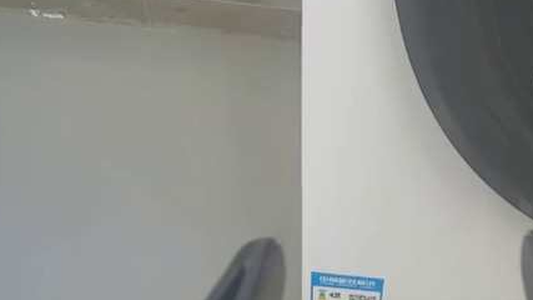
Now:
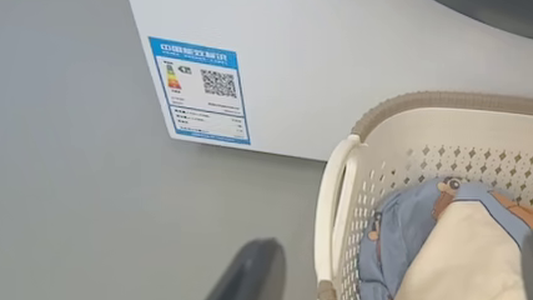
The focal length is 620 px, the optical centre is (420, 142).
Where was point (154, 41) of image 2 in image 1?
[315, 275]
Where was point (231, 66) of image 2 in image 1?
[376, 290]
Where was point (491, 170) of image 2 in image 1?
out of view
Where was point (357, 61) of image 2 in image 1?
[485, 277]
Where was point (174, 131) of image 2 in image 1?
out of view
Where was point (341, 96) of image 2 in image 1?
out of view
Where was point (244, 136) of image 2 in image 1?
out of view
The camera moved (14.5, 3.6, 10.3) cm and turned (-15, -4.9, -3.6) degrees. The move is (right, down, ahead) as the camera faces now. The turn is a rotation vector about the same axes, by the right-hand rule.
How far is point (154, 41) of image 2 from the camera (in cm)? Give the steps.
Same point in image 1: (315, 275)
Lens distortion: small
Without the rotation = (315, 275) rotated by (15, 4.9, 3.6) degrees = (368, 105)
Shift in x = 368 - 154 = 214 px
Pixels from centre = 368 - 420 = -52 px
Depth = (focal length * move right - pixels from centre * move ahead) / shift = (620 * 14.5 - (-52) * 10.3) / 214 = (8990 - (-535.6)) / 214 = 9525.6 / 214 = 44.5 cm
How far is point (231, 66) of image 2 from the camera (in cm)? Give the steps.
Same point in image 1: (376, 290)
Lens distortion: small
Without the rotation = (376, 290) rotated by (15, 4.9, 3.6) degrees = (426, 123)
Shift in x = 426 - 231 = 195 px
Pixels from centre = 426 - 420 = 6 px
Depth = (focal length * move right - pixels from centre * move ahead) / shift = (620 * 14.5 - 6 * 10.3) / 195 = (8990 - 61.8) / 195 = 8928.2 / 195 = 45.8 cm
